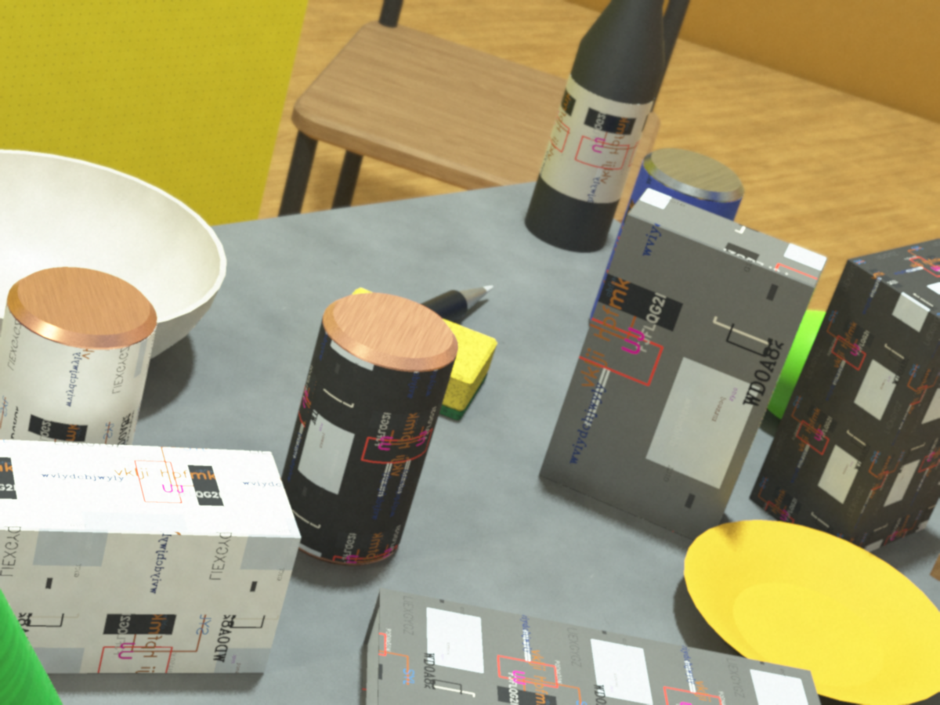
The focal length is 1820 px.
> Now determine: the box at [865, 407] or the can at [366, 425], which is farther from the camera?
Between the can at [366, 425] and the box at [865, 407], the one that lies farther from the camera is the box.
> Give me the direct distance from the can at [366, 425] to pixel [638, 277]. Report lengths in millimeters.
Taking depth into account, the can at [366, 425] and pixel [638, 277] are 181 mm apart.
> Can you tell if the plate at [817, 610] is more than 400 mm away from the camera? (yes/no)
Yes
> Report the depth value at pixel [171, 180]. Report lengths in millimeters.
Pixel [171, 180] is at a depth of 1581 mm.
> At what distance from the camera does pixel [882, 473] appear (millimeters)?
The estimated depth of pixel [882, 473] from the camera is 984 mm.
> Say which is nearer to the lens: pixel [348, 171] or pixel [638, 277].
Of pixel [348, 171] and pixel [638, 277], nearest the camera position is pixel [638, 277].
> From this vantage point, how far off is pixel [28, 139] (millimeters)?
From the viewpoint of this photo, pixel [28, 139] is 1456 mm away.
